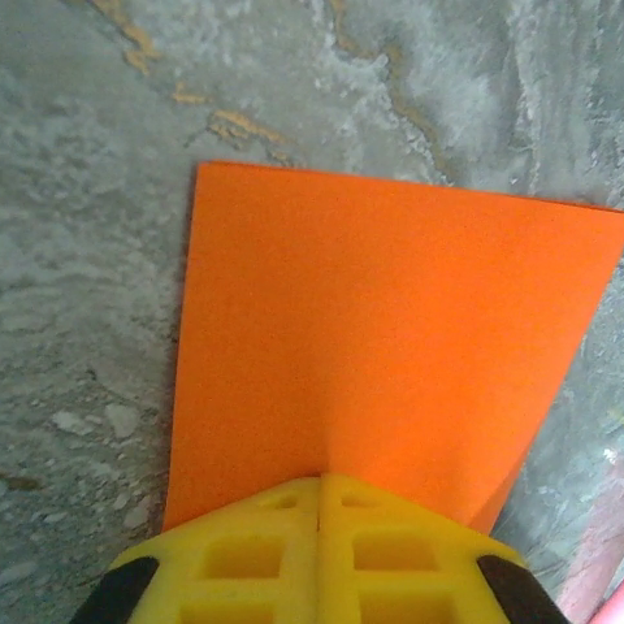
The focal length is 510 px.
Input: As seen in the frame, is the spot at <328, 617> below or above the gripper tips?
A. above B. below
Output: B. below
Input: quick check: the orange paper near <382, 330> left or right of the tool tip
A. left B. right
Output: B. right
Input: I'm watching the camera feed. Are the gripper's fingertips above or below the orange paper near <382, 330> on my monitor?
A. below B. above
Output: A. below
